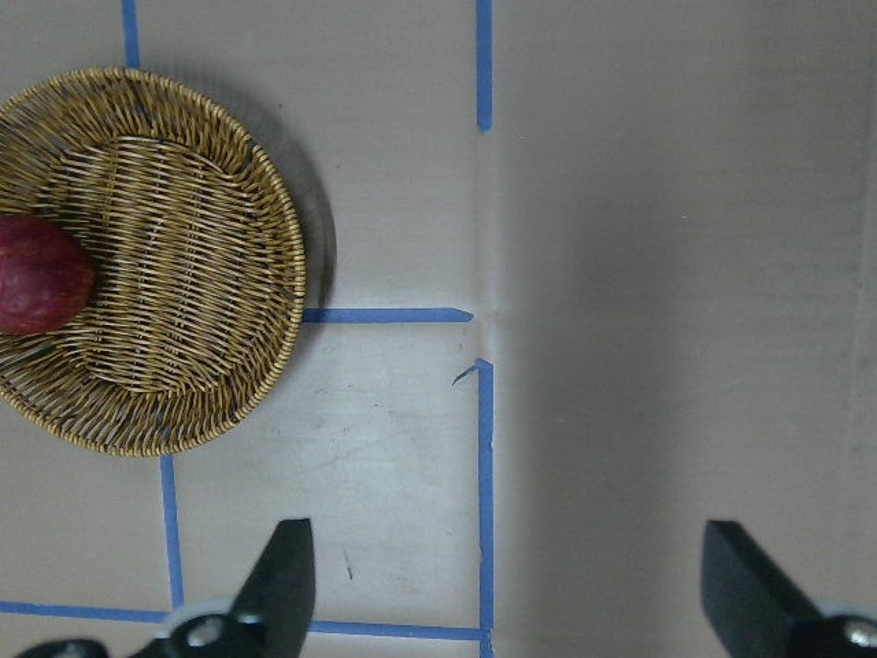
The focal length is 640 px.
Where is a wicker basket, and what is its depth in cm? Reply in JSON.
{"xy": [181, 211], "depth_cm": 43.3}
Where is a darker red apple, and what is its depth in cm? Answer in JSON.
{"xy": [47, 270], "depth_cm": 39.2}
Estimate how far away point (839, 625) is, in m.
0.11
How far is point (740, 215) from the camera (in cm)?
40.4
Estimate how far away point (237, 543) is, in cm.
48.5
